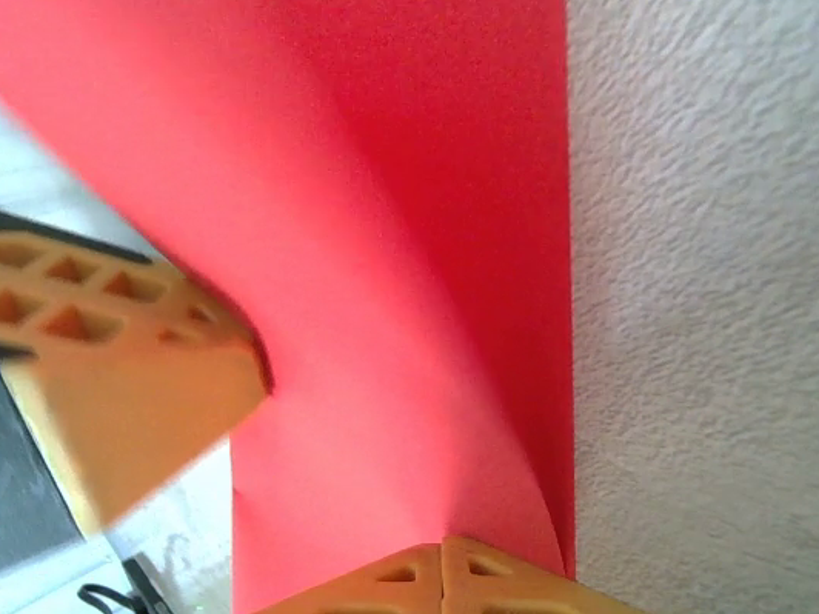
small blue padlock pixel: not visible
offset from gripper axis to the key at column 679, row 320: no key in this image
